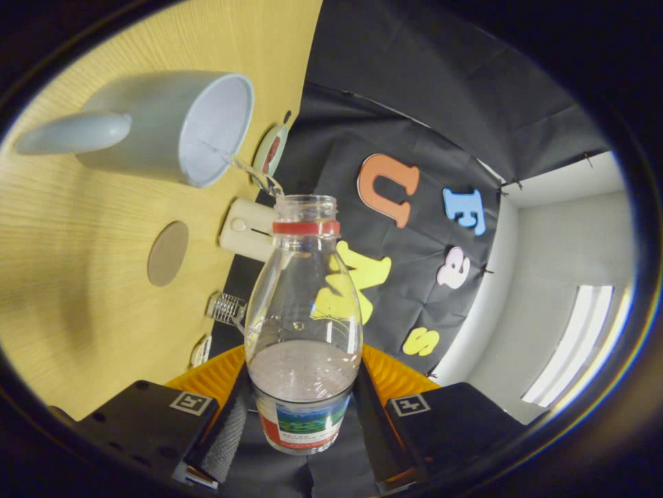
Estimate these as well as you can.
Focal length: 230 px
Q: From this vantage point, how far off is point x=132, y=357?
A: approximately 0.198 m
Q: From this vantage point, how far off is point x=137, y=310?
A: approximately 0.205 m
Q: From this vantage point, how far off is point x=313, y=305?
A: approximately 0.093 m
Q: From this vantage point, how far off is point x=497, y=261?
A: approximately 1.382 m
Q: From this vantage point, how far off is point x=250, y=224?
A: approximately 0.445 m
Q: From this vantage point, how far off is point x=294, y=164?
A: approximately 0.796 m
